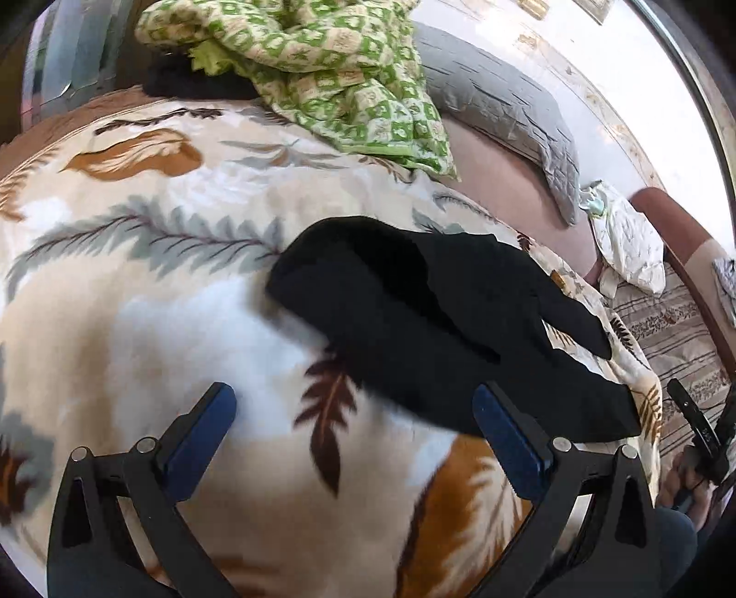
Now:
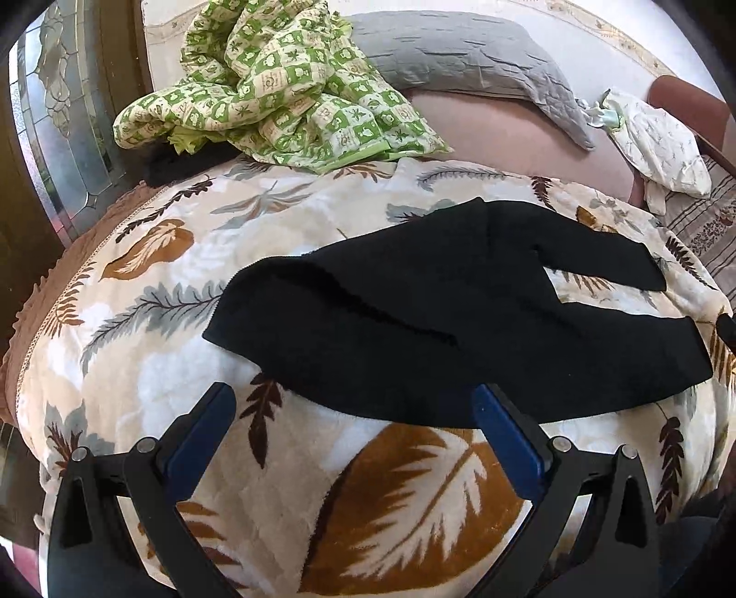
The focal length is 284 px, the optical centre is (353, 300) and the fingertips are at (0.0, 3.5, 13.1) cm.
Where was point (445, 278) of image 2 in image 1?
[488, 298]
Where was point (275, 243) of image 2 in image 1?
[335, 202]
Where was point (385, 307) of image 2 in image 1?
[449, 312]
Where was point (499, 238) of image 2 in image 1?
[514, 276]
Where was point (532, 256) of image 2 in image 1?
[534, 301]
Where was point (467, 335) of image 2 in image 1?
[504, 356]
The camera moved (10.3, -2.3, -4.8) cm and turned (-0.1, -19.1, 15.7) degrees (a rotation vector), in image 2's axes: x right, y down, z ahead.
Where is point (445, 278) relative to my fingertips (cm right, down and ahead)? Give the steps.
In image 1: (488, 298)
Lens distortion: small
Corrected for the turn = (488, 298) rotated by (0.1, 19.1, -15.7) degrees = (623, 236)
Disparity in x = 623 − 445 = 178 px
Pixels from centre = 623 − 353 = 270 px
Depth = (focal length × move right − pixels from centre × move ahead) / disparity = (284 × 10.3 − 270 × (-4.8)) / 178 = (2925.2 − (-1296)) / 178 = 4221.2 / 178 = 23.7 cm
Right of the camera ≈ 7.9 cm
Down from the camera ≈ -1.9 cm
From the fingertips = (right, down, depth) − fingertips = (7.9, -1.9, 23.7) − (0.0, 3.5, 13.1) = (7.9, -5.4, 10.6) cm
Is that point where the fingertips would close? no
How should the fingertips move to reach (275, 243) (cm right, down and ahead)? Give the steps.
In image 1: (335, 202)
Lens distortion: small
Corrected for the turn = (335, 202) rotated by (0.1, 19.1, -15.7) degrees = (403, 195)
Disparity in x = 403 − 275 = 128 px
Pixels from centre = 403 − 353 = 50 px
Depth = (focal length × move right − pixels from centre × move ahead) / disparity = (284 × 10.3 − 50 × (-4.8)) / 128 = (2925.2 − (-240)) / 128 = 3165.2 / 128 = 24.7 cm
Right of the camera ≈ -7.1 cm
Down from the camera ≈ -5.2 cm
From the fingertips = (right, down, depth) − fingertips = (-7.1, -5.2, 24.7) − (0.0, 3.5, 13.1) = (-7.1, -8.7, 11.6) cm
Is that point where the fingertips would close? no
